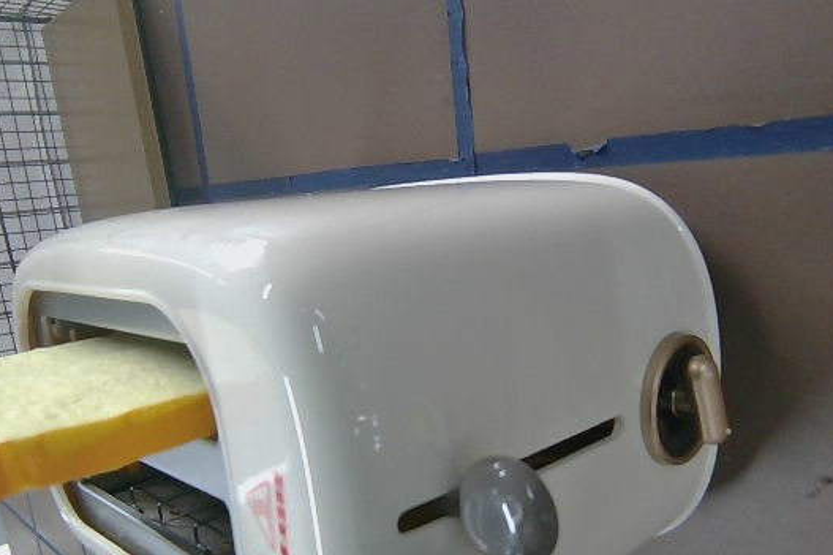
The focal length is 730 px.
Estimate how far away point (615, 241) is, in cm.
21.4
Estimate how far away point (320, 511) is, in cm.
15.2
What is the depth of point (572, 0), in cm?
26.2
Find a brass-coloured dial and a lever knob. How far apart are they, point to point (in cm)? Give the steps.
Brass-coloured dial: pixel (688, 421), depth ≈ 21.7 cm
Lever knob: pixel (509, 513), depth ≈ 15.2 cm
Offset across the image ≈ 5.9 cm
Depth offset = 21.7 - 15.2 = 6.5 cm
Straight-line distance = sqrt(offset across the image^2 + depth offset^2) = sqrt(5.9^2 + 6.5^2) = 8.8 cm
